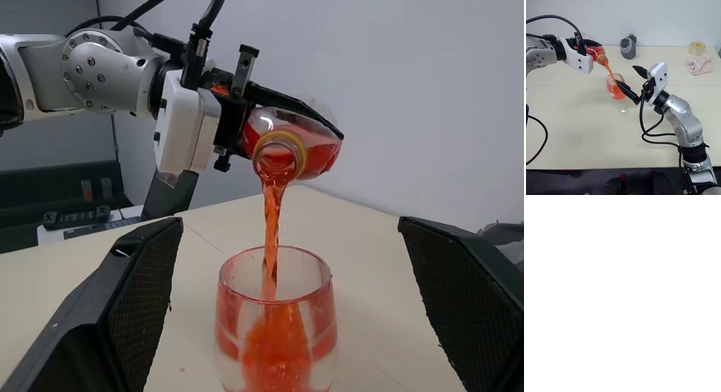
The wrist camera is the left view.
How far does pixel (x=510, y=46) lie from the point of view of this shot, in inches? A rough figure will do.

20 inches or so.

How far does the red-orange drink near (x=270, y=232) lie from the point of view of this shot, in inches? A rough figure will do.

9 inches or so.

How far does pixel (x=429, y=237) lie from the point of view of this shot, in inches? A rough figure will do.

3 inches or so.

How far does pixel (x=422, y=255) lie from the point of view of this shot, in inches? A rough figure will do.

3 inches or so.

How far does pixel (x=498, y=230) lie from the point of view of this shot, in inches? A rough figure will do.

18 inches or so.

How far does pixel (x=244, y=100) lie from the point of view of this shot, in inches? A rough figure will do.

9 inches or so.

